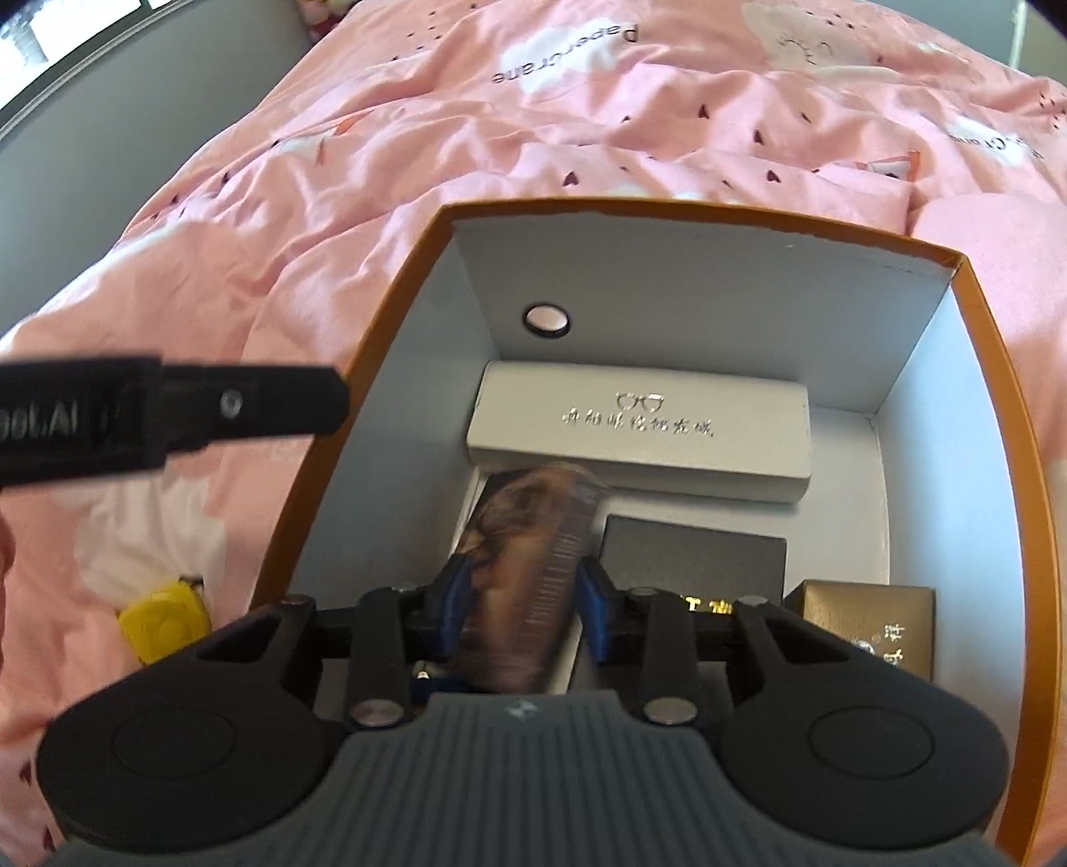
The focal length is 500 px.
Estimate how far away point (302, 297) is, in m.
0.29
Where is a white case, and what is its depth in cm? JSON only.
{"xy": [709, 435], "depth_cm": 20.9}
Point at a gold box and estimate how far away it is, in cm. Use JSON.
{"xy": [887, 621], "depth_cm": 14.0}
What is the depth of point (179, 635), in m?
0.22
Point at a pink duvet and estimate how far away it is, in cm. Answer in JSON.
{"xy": [842, 109], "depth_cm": 31.2}
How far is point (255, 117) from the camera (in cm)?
51.5
